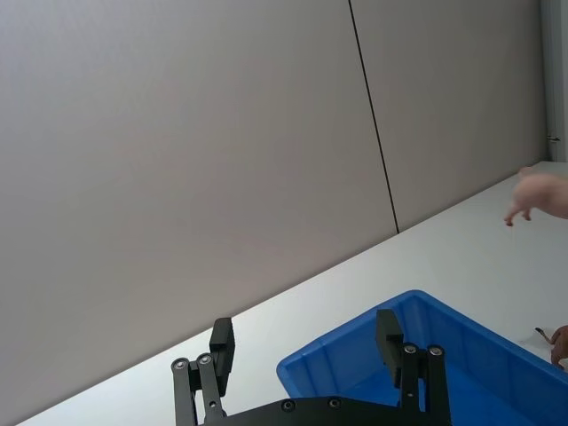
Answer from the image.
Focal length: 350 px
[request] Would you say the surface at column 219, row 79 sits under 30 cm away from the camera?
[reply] no
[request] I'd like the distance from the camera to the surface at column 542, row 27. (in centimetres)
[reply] roughly 69.0 cm
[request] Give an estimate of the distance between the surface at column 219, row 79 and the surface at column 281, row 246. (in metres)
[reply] roughly 0.279 m
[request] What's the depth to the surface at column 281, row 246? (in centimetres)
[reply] roughly 59.1 cm
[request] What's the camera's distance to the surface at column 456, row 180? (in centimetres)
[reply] roughly 70.7 cm
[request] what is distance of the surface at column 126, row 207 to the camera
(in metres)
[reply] roughly 0.484 m
